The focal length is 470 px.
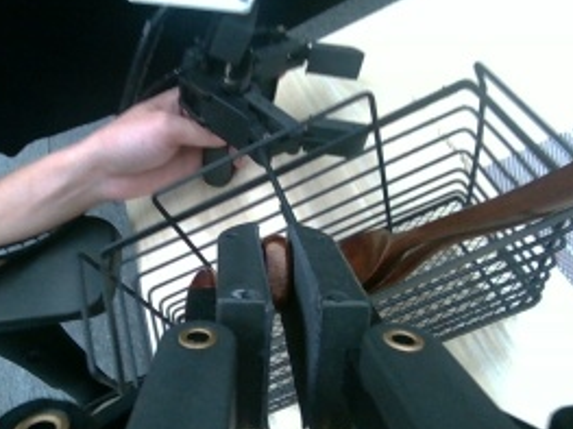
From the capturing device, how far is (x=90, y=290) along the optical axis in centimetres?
34.0

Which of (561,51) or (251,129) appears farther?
(561,51)

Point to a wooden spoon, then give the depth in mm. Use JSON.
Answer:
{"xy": [526, 194], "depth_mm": 192}

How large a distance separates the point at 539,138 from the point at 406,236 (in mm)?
172

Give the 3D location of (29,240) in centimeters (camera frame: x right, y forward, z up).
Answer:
(-20.4, 35.1, -2.1)

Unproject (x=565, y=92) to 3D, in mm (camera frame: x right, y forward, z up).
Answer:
(197, 370, 87)

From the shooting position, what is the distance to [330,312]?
0.077 meters

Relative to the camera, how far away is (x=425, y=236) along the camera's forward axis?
0.762 feet

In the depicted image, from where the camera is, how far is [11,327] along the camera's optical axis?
0.341m

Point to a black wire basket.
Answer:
(436, 151)

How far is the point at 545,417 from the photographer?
27.0 centimetres

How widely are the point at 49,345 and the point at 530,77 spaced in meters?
0.516

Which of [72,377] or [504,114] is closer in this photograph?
[504,114]

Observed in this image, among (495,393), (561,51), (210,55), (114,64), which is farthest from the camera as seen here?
(114,64)

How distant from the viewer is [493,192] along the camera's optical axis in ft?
1.129

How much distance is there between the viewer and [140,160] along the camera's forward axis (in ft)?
1.076

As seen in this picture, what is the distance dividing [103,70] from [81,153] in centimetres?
98.8

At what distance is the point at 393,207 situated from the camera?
1.144 ft

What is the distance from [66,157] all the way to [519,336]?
12.52 inches
